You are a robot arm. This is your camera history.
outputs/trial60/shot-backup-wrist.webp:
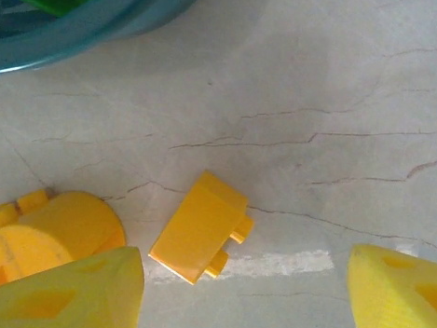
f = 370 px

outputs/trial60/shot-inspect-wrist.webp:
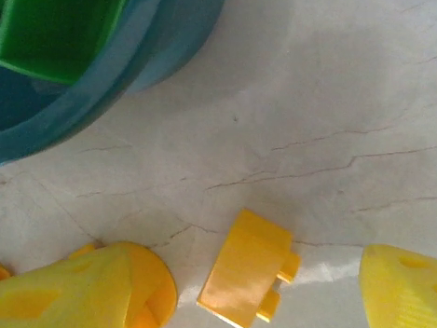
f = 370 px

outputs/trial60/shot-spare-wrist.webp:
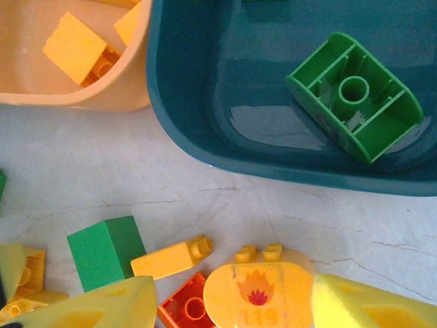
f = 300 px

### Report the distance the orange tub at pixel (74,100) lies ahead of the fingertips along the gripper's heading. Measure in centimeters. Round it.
Around 8cm

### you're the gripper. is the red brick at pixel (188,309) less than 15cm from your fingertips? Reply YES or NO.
YES

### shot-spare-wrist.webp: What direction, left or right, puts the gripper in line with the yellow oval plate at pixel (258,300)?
Right

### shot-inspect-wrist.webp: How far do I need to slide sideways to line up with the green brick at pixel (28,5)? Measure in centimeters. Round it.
Left: 5cm

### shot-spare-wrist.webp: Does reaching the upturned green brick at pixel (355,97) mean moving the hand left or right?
Right

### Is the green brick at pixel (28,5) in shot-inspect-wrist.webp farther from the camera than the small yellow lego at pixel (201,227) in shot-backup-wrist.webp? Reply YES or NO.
NO

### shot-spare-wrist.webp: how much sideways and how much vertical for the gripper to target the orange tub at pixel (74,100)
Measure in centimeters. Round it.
Left: 8cm, up: 4cm

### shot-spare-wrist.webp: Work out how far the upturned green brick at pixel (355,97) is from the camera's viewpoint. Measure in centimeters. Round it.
Around 14cm

